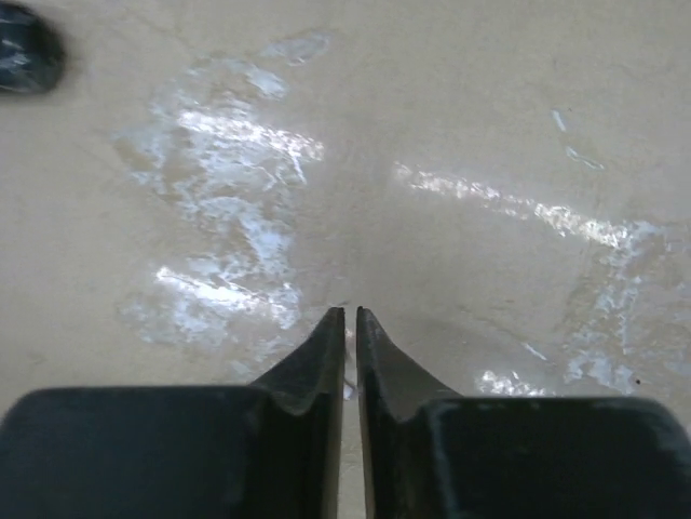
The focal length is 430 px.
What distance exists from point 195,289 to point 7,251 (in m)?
0.108

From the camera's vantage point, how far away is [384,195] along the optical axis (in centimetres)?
19.0

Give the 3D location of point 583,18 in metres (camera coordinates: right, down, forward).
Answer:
(0.094, -0.101, 0.171)

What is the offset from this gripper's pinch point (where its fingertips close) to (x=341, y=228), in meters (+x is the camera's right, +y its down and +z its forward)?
(-0.004, -0.035, 0.045)

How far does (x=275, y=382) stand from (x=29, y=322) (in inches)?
8.35

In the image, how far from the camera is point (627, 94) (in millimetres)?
171

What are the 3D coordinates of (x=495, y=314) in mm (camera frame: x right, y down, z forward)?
(62, 21, 188)

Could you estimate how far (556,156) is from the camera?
0.178m

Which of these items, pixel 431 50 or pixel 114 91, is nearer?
pixel 431 50

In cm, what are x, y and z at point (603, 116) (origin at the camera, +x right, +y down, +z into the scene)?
(10.3, -6.2, 17.4)

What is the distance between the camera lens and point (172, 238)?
0.207 metres

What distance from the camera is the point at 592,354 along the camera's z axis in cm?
18.4

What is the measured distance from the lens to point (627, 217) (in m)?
0.176

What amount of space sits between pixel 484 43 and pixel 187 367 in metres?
0.203

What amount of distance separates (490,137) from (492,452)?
17.2cm

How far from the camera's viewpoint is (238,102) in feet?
0.640

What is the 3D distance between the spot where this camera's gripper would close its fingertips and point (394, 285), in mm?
49

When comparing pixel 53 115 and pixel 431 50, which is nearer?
pixel 431 50

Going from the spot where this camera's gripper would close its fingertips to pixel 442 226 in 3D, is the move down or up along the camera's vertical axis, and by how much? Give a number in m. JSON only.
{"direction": "up", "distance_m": 0.035}

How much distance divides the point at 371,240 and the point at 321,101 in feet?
0.218

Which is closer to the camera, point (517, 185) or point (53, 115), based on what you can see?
point (517, 185)

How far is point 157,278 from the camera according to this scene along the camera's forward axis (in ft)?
0.689

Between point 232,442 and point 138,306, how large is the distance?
0.679ft

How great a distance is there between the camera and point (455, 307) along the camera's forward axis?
0.190 meters

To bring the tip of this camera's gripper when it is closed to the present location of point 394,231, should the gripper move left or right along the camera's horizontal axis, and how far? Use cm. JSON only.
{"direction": "right", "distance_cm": 2.0}
